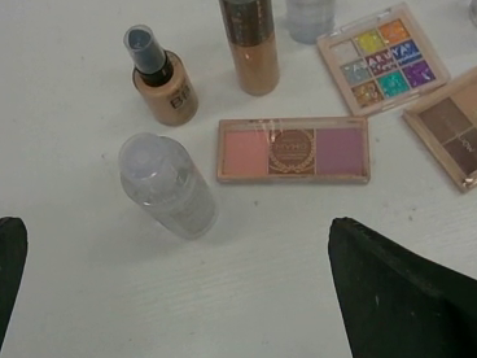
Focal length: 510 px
Sweeping your gaze from the left side of the picture, which of the small amber bottle @ <161, 81> or the colourful palette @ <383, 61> would you notice later? the colourful palette
Which way, left or right in the camera's view, would the colourful palette move if kicked on the side turned toward the small amber bottle @ <161, 81>? right
